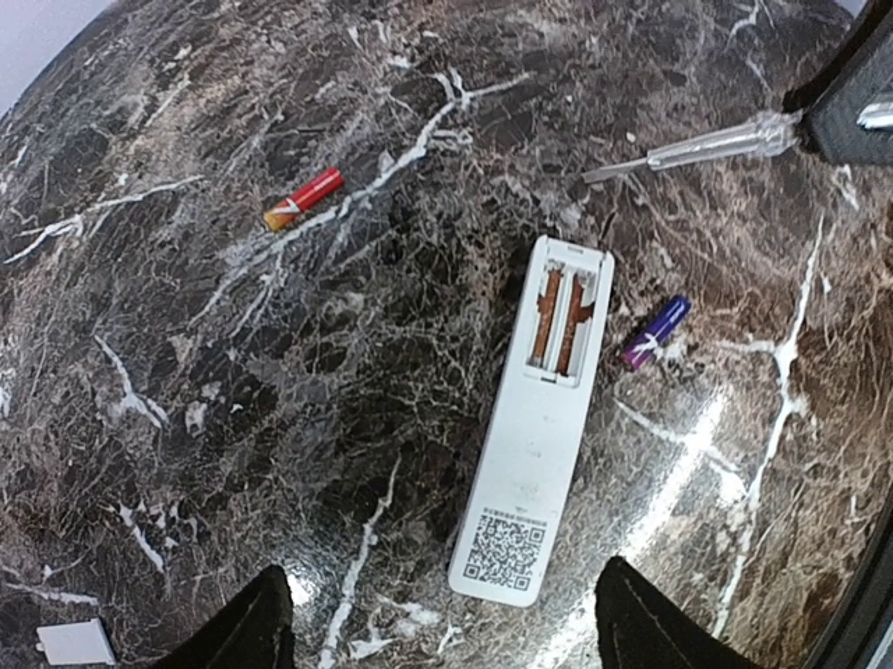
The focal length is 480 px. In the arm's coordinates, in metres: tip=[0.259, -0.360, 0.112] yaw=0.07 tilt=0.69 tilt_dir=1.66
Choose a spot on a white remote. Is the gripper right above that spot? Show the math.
White remote: at (525, 467)
Where the gripper would land: (449, 530)
Offset right in the image ≈ 0.029 m
Offset up in the image ≈ 0.025 m
Image right, in the arm's axes = (cos(yaw), sin(yaw)) = (cos(0.07), sin(0.07)) = (0.998, 0.070)
Image up, in the arm's axes = (-sin(yaw), cos(yaw)) = (-0.070, 0.998)
Move = offset right · image right + offset up · image up = 0.029 · (0.998, 0.070) + 0.025 · (-0.070, 0.998) = (0.027, 0.027) m
New position = tip + move = (0.259, -0.360) + (0.027, 0.027) = (0.286, -0.333) m
Length of the move = √(0.027² + 0.027²) = 0.038 m
Lined up (within 0.02 m)? 0.038 ≥ 0.02, so no
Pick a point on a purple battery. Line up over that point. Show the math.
Purple battery: at (639, 351)
Where the gripper would land: (449, 530)
Offset right in the image ≈ 0.083 m
Offset up in the image ≈ 0.070 m
Image right, in the arm's axes = (cos(yaw), sin(yaw)) = (cos(0.07), sin(0.07)) = (0.998, 0.070)
Image up, in the arm's axes = (-sin(yaw), cos(yaw)) = (-0.070, 0.998)
Move = offset right · image right + offset up · image up = 0.083 · (0.998, 0.070) + 0.070 · (-0.070, 0.998) = (0.078, 0.076) m
New position = tip + move = (0.259, -0.360) + (0.078, 0.076) = (0.337, -0.284) m
Length of the move = √(0.078² + 0.076²) = 0.109 m
Already lined up (within 0.02 m)? 0.109 ≥ 0.02, so no
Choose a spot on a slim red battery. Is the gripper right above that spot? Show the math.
Slim red battery: at (281, 216)
Where the gripper would land: (449, 530)
Offset right in the image ≈ -0.078 m
Offset up in the image ≈ 0.142 m
Image right, in the arm's axes = (cos(yaw), sin(yaw)) = (cos(0.07), sin(0.07)) = (0.998, 0.070)
Image up, in the arm's axes = (-sin(yaw), cos(yaw)) = (-0.070, 0.998)
Move = offset right · image right + offset up · image up = -0.078 · (0.998, 0.070) + 0.142 · (-0.070, 0.998) = (-0.088, 0.136) m
New position = tip + move = (0.259, -0.360) + (-0.088, 0.136) = (0.171, -0.224) m
Length of the move = √((-0.088)² + 0.136²) = 0.162 m
Lined up (within 0.02 m)? 0.162 ≥ 0.02, so no
